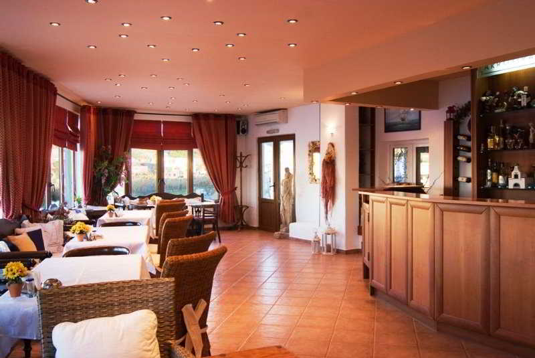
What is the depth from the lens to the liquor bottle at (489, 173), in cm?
620.0
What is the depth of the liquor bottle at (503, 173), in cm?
565.0
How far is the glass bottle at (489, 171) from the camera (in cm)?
620.0
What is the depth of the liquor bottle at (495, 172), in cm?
573.0
